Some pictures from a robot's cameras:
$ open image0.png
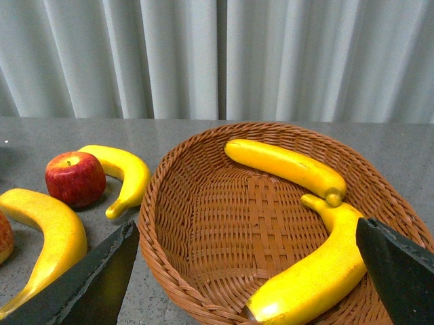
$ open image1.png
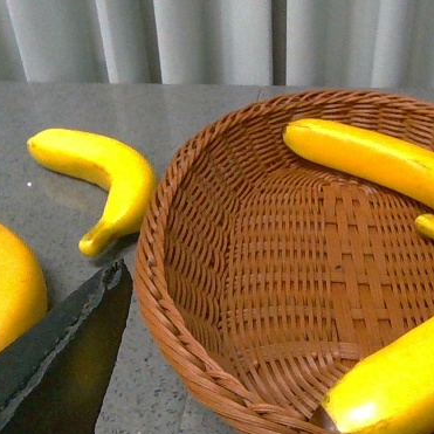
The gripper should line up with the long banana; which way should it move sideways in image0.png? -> left
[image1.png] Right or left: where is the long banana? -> right
